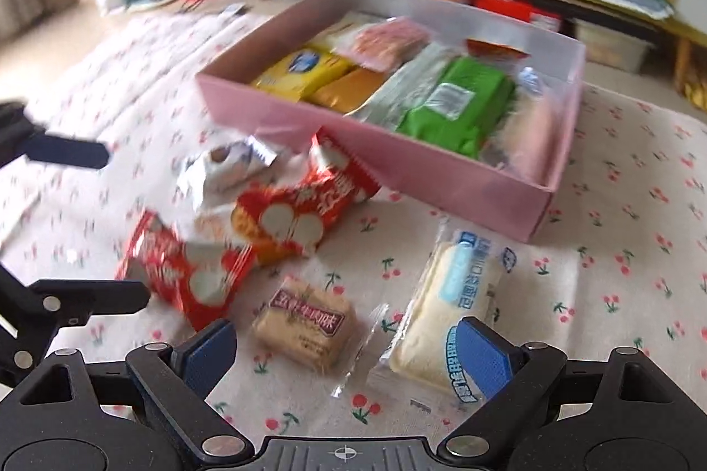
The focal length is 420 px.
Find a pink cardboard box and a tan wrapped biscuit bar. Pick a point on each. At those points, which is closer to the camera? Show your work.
Pink cardboard box: pixel (457, 186), depth ~ 22.3 cm
Tan wrapped biscuit bar: pixel (303, 322), depth ~ 18.7 cm
Compare the depths: 18.7 < 22.3
Answer: tan wrapped biscuit bar
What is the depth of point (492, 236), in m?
0.231
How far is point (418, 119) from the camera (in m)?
0.235
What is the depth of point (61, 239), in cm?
25.3
